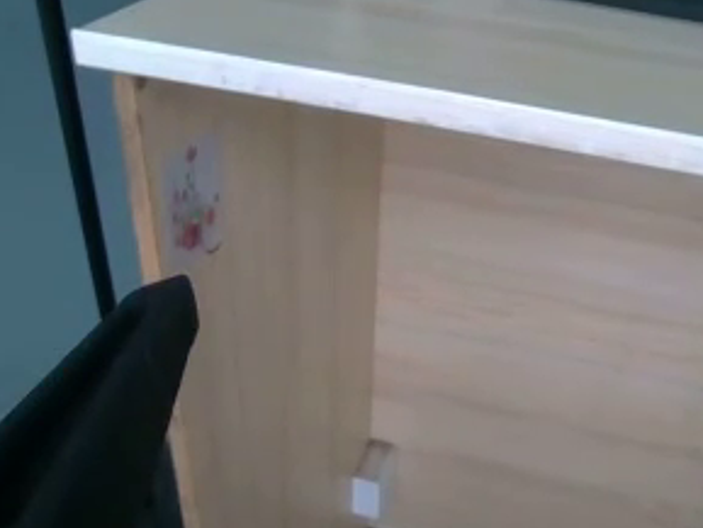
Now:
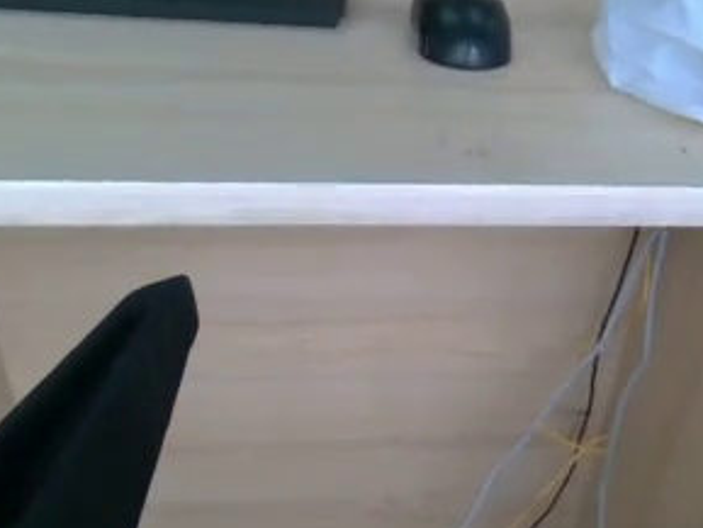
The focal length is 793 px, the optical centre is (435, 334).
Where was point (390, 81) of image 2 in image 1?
out of view
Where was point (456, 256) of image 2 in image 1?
out of view
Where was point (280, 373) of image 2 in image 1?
[608, 362]
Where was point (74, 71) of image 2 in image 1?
[629, 52]
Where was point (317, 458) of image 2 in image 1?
[614, 450]
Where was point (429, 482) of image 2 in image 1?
out of view
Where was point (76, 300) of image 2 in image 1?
[454, 257]
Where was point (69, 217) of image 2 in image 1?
[660, 163]
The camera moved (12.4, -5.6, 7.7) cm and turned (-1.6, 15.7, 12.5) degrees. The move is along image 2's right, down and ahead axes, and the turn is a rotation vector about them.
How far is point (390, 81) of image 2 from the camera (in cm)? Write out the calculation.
In image 1: out of view, so can't triangulate
Depth ≈ 40.2 cm
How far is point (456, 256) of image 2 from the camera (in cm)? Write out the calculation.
In image 1: out of view, so can't triangulate
Depth ≈ 86.2 cm
